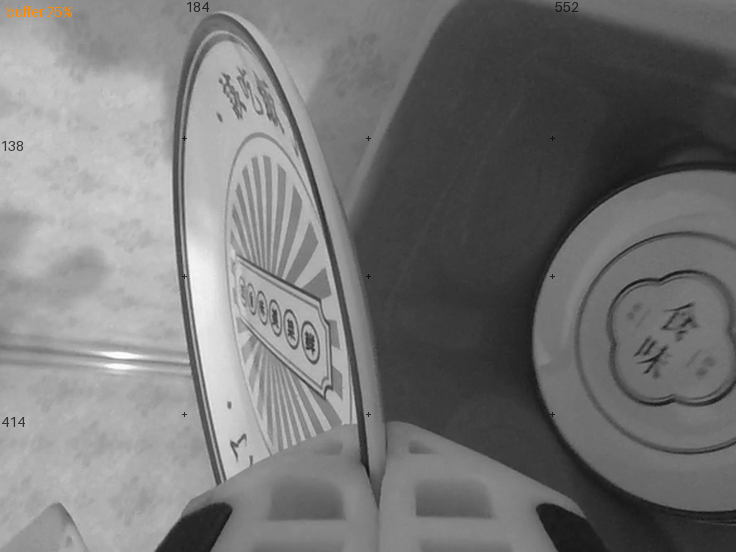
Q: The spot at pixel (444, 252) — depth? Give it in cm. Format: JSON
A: {"estimate_cm": 31}
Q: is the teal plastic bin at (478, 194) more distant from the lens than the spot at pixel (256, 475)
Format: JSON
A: {"estimate": true}
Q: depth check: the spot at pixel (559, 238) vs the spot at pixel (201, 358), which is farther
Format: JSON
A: {"estimate": "spot at pixel (559, 238)"}
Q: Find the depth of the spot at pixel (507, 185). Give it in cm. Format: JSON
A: {"estimate_cm": 29}
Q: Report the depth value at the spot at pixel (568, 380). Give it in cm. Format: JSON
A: {"estimate_cm": 31}
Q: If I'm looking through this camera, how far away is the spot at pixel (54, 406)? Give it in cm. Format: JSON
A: {"estimate_cm": 68}
